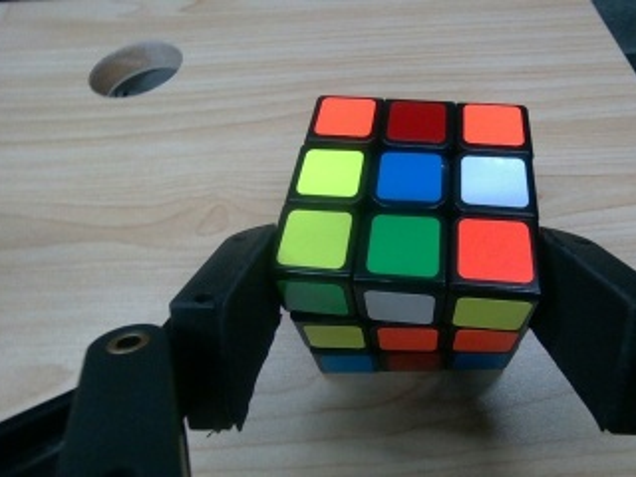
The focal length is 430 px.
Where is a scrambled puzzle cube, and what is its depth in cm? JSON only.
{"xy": [406, 255], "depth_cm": 8.2}
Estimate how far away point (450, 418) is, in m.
0.122
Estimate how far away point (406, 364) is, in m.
0.125
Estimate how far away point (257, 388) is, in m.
0.131
